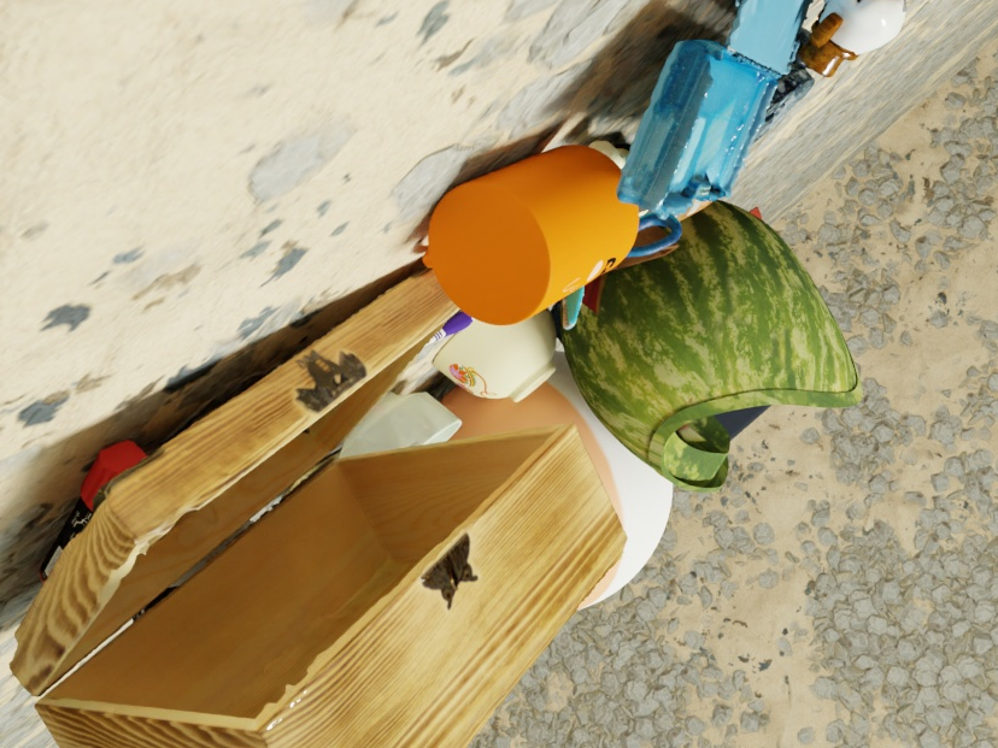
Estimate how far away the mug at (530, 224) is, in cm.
61.6
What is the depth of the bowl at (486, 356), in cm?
99.1
